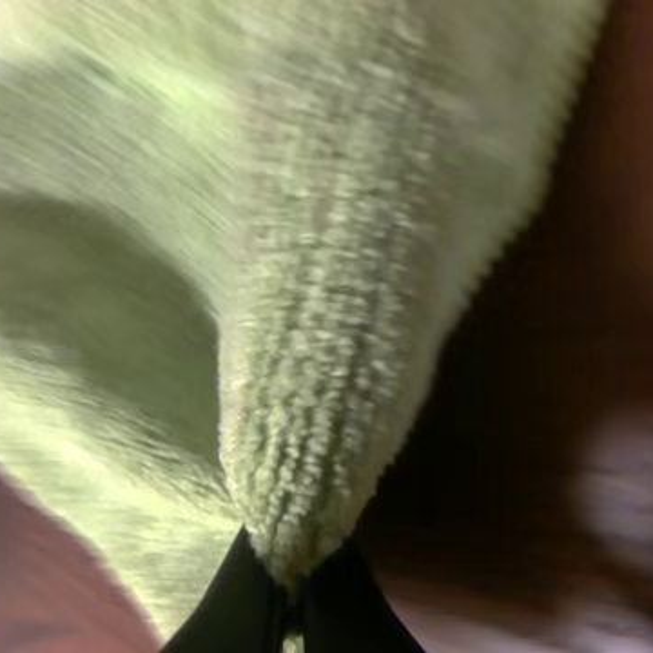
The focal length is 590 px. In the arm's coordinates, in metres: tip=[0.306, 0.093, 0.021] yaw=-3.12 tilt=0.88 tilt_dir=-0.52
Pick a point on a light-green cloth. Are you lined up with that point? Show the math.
Light-green cloth: pixel (153, 269)
Going straight down, the gripper lands at: (400, 499)
Gap right in the image ≈ -0.070 m
Gap up in the image ≈ 0.049 m
Image right, in the arm's axes = (cos(yaw), sin(yaw)) = (cos(-3.12), sin(-3.12)) = (-1.000, -0.022)
Image up, in the arm's axes = (-sin(yaw), cos(yaw)) = (0.022, -1.000)
Move = gap right · image right + gap up · image up = -0.070 · (-1.000, -0.022) + 0.049 · (0.022, -1.000) = (0.071, -0.047) m
New position = tip + move = (0.306, 0.093) + (0.071, -0.047) = (0.377, 0.046) m
Length of the move = √(0.071² + (-0.047)²) = 0.085 m
Lined up (within 0.02 m)? 0.085 ≥ 0.02, so no
